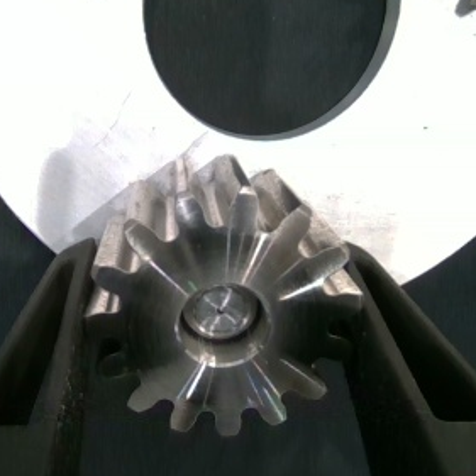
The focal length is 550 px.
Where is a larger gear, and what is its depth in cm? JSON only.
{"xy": [221, 321], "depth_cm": 10.3}
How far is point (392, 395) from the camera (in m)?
0.09
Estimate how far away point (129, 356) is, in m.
0.10
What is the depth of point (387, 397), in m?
0.09
